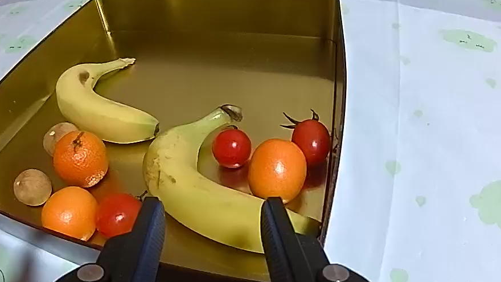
* **the small red tomato at (230, 146) physical width (cm):** 2.6
* **3D distance between the small red tomato at (230, 146) and the orange at (277, 168) (cm):** 4.2
